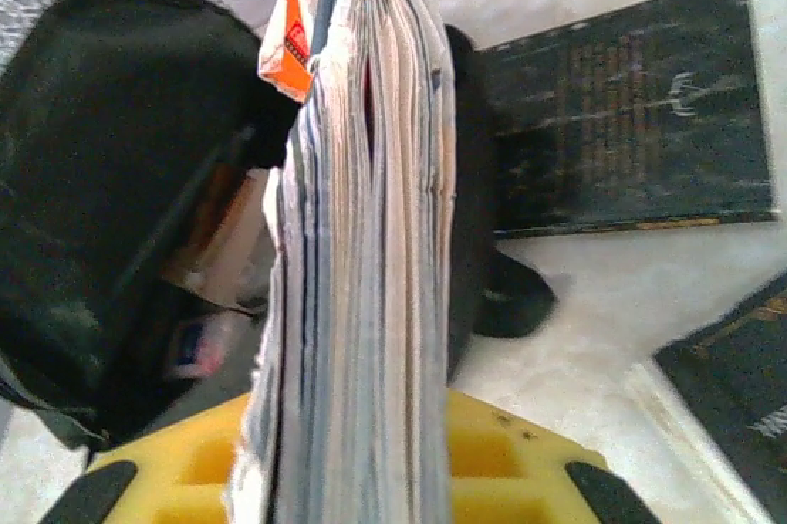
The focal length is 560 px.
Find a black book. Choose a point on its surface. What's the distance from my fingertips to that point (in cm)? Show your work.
Where the fingertips would meet: at (353, 400), depth ≈ 9.3 cm
Black book: at (628, 115), depth ≈ 32.4 cm
Forward = object depth - fingertip depth = 32.4 - 9.3 = 23.1 cm
Right of the fingertips ≈ 16.2 cm
Down from the fingertips ≈ -7.8 cm
Total distance = √(forward² + right² + down²) = √(23.1² + 16.2² + (-7.8)²) = 29.3 cm
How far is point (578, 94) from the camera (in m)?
0.35
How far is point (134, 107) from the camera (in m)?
0.26
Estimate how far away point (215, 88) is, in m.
0.28
